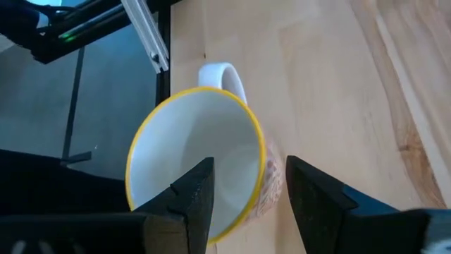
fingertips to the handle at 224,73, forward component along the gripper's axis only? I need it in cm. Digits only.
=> 5.4
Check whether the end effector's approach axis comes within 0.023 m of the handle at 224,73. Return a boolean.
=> False
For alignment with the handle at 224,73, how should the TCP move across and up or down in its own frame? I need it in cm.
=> left 1.4 and up 3.6
